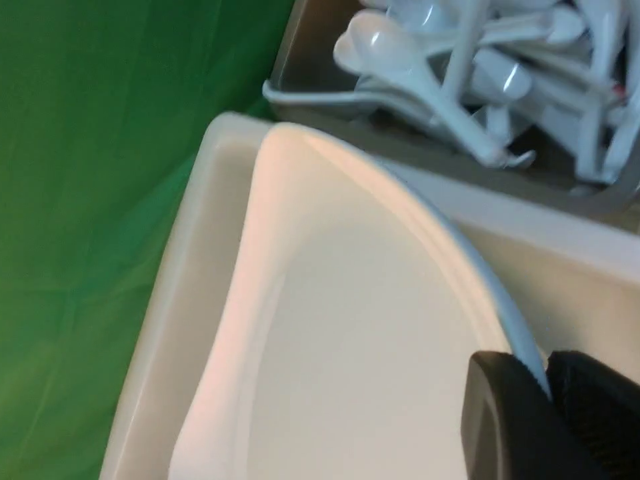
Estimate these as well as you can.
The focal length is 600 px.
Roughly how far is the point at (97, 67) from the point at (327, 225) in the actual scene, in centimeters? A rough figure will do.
24 cm
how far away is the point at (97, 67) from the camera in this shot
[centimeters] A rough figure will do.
41 cm
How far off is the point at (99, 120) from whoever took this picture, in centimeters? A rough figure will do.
42 cm
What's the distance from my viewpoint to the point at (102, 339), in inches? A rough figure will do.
19 in
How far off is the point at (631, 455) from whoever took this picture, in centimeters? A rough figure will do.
9 cm
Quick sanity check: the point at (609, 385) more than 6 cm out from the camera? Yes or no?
yes
